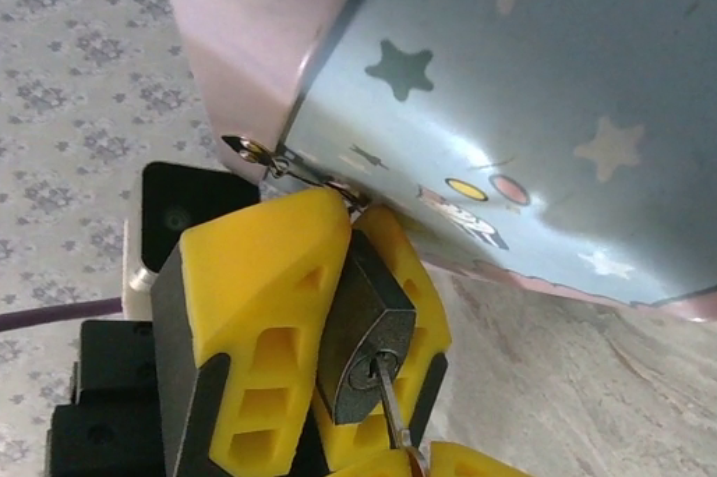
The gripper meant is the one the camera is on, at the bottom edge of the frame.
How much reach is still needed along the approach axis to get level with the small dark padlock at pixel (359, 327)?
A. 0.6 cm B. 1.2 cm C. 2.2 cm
C
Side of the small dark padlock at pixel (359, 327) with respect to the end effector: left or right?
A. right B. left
B
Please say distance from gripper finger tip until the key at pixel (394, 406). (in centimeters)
1.4 cm.
